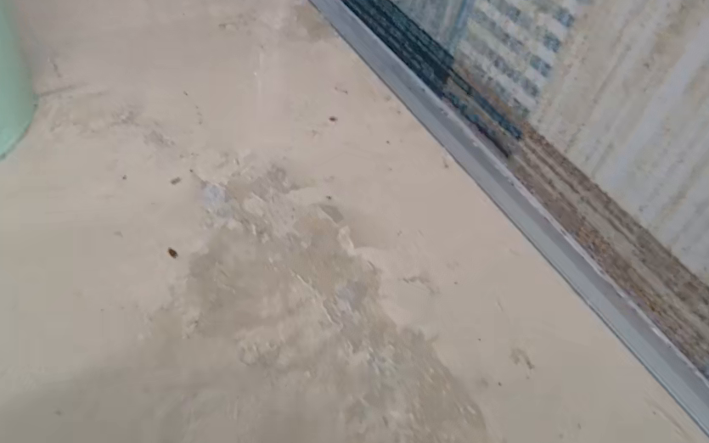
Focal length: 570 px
Question: Based on this photo, what's the distance between the point at [30, 399] and the point at [396, 230] (inches)?
Answer: distance from the point at [30, 399] to the point at [396, 230] is roughly 6.4 in

Question: Out of the point at [582, 408] and the point at [30, 399], which one is the farther away?
Answer: Depth comparison of the point at [582, 408] and the point at [30, 399]: the farther is the point at [582, 408].

Question: Judging from the image, how far is the point at [565, 212] from the point at [352, 67] (inches)?
Answer: The Euclidean distance from the point at [565, 212] to the point at [352, 67] measures 5.5 in.

Question: Quick check: how far is the point at [582, 408] from the point at [172, 96] (inches)?
Answer: The estimated distance from the point at [172, 96] to the point at [582, 408] is 9.0 in.

Question: What depth does the camera see the point at [352, 67] at (inches)?
Answer: The camera sees the point at [352, 67] at a depth of 13.4 in.

Question: Estimate the camera's range to the point at [565, 212]. Answer in inches.
Answer: The point at [565, 212] appears at a camera distance of 13.2 in.

Question: Report the depth value at the point at [172, 96]. Answer in inches.
Answer: Measured from the camera, the point at [172, 96] is 11.6 in away.

